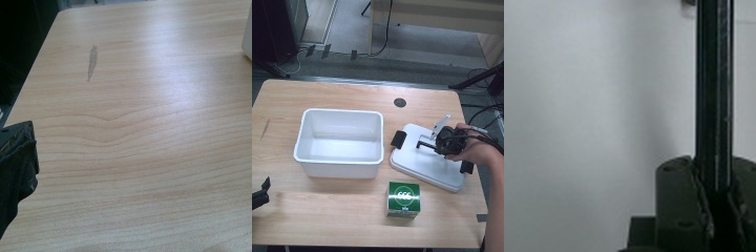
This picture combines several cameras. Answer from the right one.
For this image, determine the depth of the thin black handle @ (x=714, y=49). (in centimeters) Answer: Depth: 8.2 cm.
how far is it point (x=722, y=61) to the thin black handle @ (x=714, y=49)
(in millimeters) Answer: I'd say 3 mm.
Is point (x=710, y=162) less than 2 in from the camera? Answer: no
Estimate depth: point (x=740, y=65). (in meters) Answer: Its depth is about 0.119 m.
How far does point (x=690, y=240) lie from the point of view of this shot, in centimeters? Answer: 7.0 cm or so.
